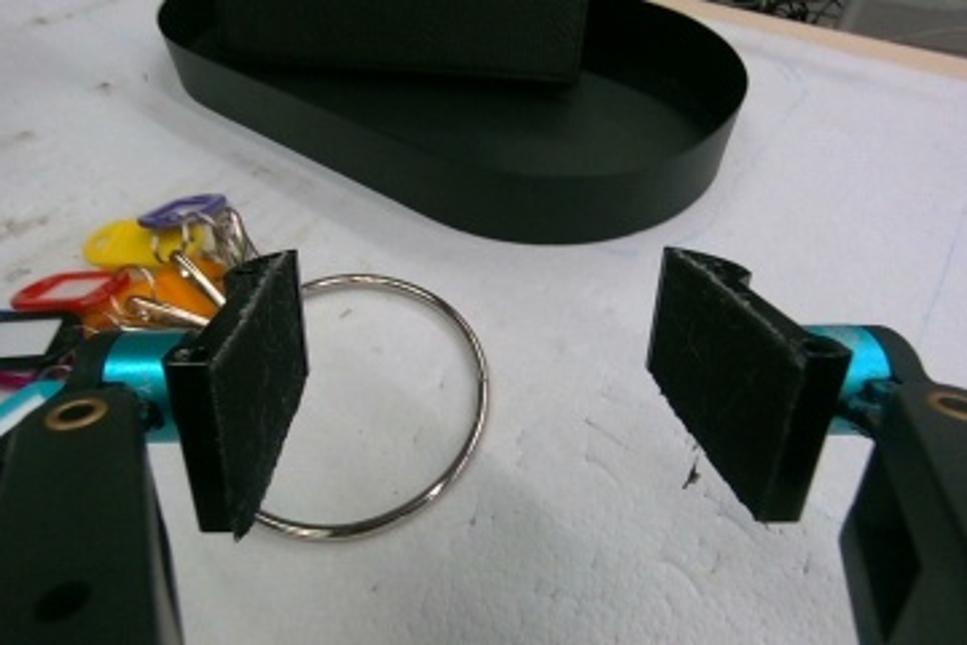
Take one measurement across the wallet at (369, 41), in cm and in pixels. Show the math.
Physical size ~ 18.1 cm
Edge pixels: (221, 41), (581, 41)
Apparent size = 581 - 221 = 360 px
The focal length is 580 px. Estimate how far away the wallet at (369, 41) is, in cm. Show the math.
Distance = focal length * physical size / apparent size = 580 * 18.1 / 360 = 29.2 cm
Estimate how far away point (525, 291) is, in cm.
19.4
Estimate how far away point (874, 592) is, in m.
0.07
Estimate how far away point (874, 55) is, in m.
0.30
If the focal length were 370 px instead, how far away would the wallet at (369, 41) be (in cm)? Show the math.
Distance = focal length * physical size / apparent size = 370 * 18.1 / 360 = 18.6 cm
